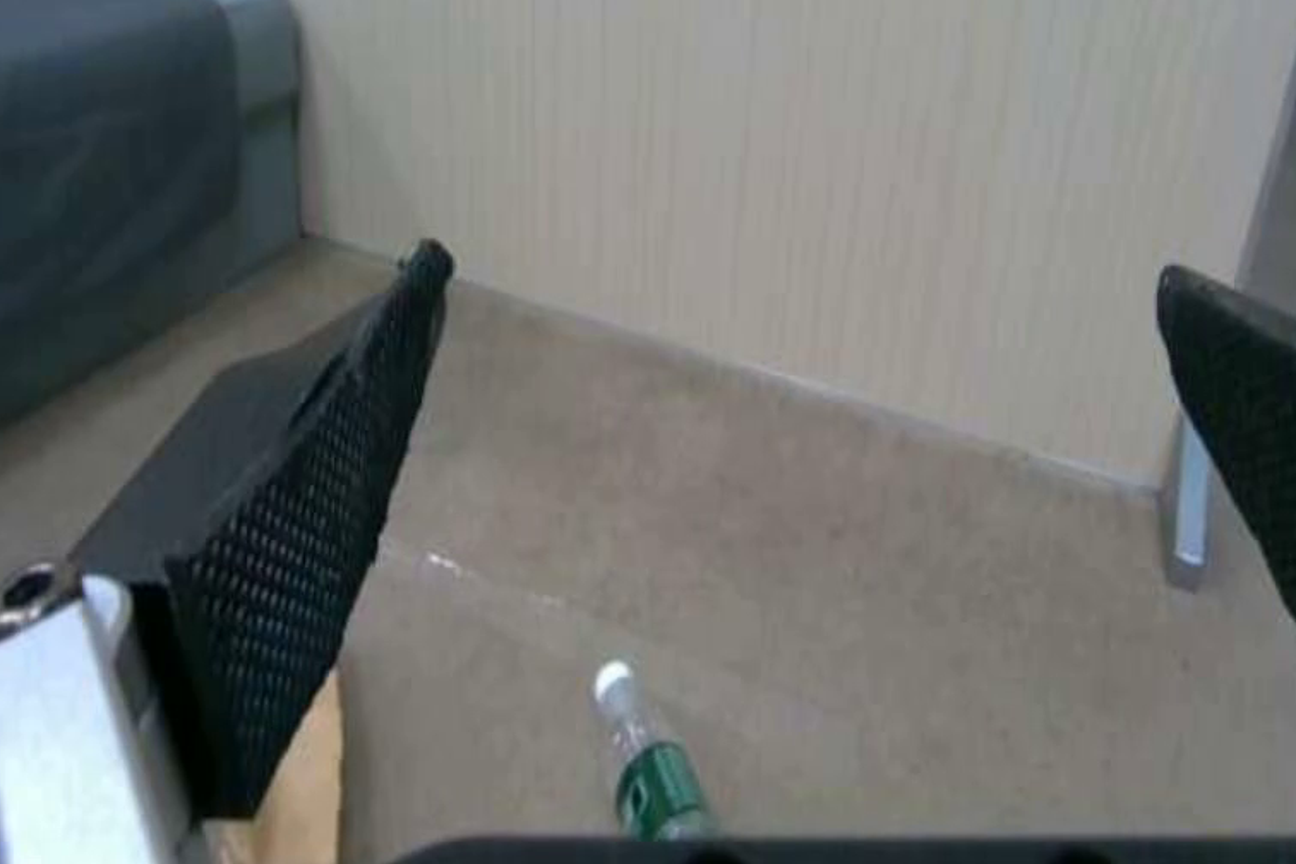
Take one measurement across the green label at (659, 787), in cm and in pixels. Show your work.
True span: about 5.5 cm
Endpoints: (618, 809), (693, 771)
Apparent span = sqrt((693 - 618)^2 + (809 - 771)^2) = 84 px
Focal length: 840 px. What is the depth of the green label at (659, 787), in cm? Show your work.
Distance from the camera = focal length * true span / apparent span = 840 * 5.5 / 84 = 55.0 cm
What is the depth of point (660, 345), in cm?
114.7
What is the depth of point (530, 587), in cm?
78.9
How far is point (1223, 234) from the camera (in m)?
0.911
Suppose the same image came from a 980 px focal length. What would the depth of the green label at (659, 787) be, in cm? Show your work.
Distance from the camera = focal length * true span / apparent span = 980 * 5.5 / 84 = 64.2 cm
